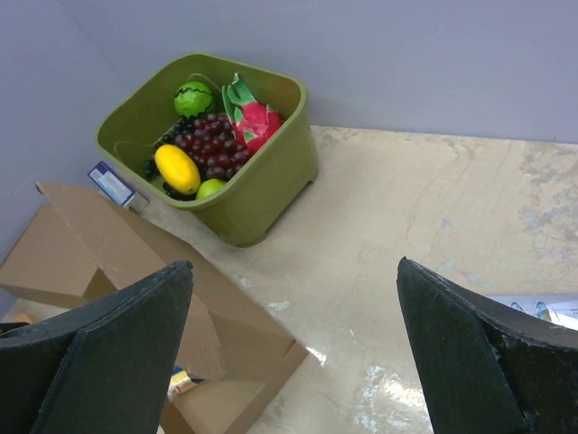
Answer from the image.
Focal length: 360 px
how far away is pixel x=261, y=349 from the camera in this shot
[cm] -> Roughly 37.5 centimetres from the viewpoint.
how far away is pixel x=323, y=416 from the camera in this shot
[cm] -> Roughly 44.3 centimetres from the viewpoint.
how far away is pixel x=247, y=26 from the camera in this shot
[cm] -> Roughly 60.3 centimetres from the viewpoint.
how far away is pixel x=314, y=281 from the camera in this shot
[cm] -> Roughly 54.5 centimetres from the viewpoint.
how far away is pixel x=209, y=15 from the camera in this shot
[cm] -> Roughly 61.6 centimetres from the viewpoint.
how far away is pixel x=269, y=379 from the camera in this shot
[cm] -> Roughly 41.7 centimetres from the viewpoint.
